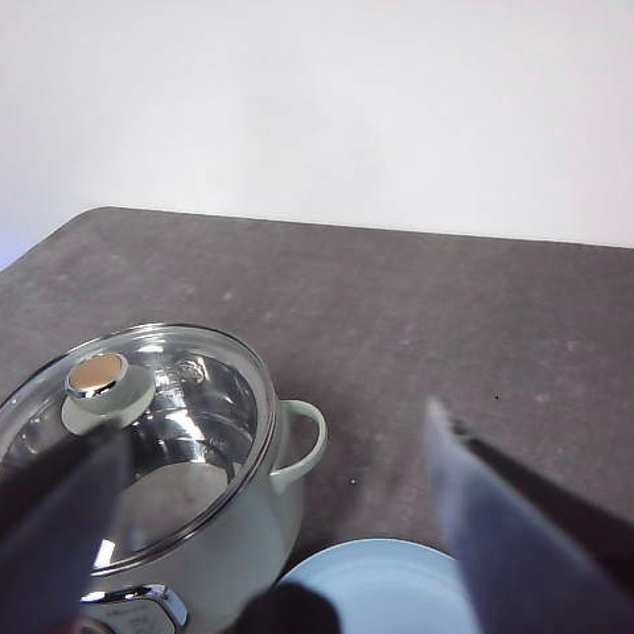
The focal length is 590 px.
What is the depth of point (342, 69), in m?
0.753
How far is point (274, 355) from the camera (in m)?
0.690
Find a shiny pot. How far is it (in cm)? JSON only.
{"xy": [204, 531], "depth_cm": 37.6}
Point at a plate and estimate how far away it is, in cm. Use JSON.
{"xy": [388, 587], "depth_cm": 45.0}
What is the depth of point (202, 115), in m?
0.892
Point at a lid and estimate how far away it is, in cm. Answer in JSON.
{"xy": [192, 396], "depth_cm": 54.1}
